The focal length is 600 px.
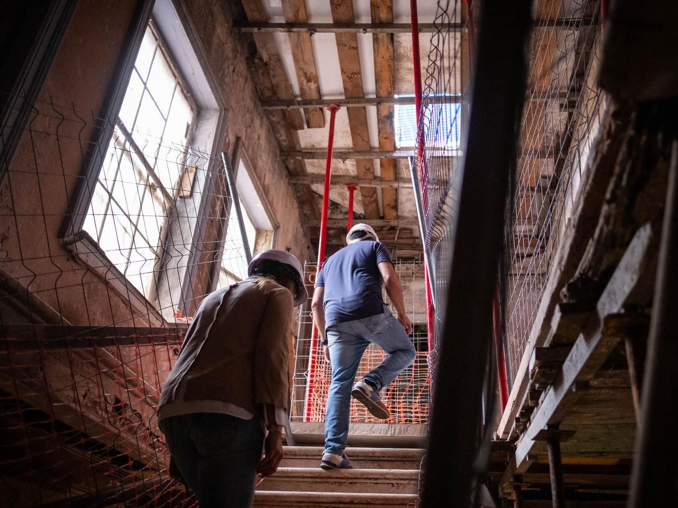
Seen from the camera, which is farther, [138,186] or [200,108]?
[200,108]

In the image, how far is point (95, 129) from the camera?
11.7ft

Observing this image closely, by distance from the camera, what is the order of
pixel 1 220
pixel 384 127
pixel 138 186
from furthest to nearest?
1. pixel 384 127
2. pixel 138 186
3. pixel 1 220

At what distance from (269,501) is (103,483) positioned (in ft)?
2.76

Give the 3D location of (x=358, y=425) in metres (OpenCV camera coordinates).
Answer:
(0.13, 1.20, 4.16)

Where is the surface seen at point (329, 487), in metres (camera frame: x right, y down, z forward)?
(-0.05, 1.23, 3.15)

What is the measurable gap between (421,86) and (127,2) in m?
2.46

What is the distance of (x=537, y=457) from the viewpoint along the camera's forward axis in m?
2.56

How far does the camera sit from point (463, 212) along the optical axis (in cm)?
55

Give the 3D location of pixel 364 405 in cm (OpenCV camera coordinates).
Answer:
(15, 87, 342)

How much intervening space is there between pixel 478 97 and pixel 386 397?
7572 millimetres

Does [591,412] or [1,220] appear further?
[1,220]

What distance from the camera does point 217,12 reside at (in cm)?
590

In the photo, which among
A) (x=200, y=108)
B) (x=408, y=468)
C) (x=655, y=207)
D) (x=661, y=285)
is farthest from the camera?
(x=200, y=108)

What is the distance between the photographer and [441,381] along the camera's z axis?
52 cm

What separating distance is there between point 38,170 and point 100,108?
79 centimetres

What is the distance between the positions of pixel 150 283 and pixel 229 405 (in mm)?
3055

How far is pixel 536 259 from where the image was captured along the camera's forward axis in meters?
8.72

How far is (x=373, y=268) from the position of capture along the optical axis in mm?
3771

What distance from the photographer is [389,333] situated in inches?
141

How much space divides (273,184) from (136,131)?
3.79 meters

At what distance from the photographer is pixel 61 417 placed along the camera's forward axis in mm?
2309

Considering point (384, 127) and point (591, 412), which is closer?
point (591, 412)
